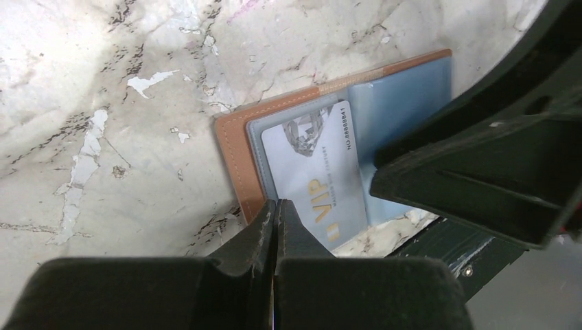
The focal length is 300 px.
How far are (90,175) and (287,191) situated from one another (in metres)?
0.090

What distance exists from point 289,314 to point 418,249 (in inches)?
9.70

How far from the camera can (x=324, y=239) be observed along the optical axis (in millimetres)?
182

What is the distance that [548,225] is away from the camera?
0.420ft

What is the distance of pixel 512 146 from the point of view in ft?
0.419

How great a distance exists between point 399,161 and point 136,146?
0.410 feet

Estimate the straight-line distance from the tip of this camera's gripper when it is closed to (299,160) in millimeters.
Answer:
27

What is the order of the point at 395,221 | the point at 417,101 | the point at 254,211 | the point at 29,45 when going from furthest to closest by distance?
the point at 395,221, the point at 417,101, the point at 254,211, the point at 29,45

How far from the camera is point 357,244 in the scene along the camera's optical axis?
0.211 m

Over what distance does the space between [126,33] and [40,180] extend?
67 mm

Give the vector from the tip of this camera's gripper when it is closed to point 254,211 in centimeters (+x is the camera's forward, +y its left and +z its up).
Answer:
(0.9, 1.4, -0.4)

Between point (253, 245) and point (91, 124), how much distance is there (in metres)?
0.086

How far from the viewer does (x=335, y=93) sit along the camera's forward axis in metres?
0.163

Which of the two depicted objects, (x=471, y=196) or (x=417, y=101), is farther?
(x=417, y=101)

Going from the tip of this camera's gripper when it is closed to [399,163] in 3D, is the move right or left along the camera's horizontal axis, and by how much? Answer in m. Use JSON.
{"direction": "right", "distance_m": 0.061}

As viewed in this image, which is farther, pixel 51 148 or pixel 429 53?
pixel 429 53

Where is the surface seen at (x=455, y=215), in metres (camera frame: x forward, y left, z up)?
(0.147, -0.080, -0.023)

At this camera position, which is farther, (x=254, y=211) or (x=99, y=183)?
(x=254, y=211)

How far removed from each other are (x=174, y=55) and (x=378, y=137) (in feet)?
0.394

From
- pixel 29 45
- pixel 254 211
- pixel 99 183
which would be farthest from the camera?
pixel 254 211

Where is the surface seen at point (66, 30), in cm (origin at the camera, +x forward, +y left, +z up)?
(10.7, 8.3, 5.0)

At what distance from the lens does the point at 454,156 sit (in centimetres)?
13.8

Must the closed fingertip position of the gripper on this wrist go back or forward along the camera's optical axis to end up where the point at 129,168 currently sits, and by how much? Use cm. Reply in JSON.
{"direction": "back", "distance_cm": 1.9}

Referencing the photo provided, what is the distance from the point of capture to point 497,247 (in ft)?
0.997

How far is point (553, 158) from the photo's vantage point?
12.4cm

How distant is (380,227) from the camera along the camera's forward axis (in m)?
0.217

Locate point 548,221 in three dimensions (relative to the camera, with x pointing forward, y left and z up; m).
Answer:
(0.128, -0.111, -0.023)
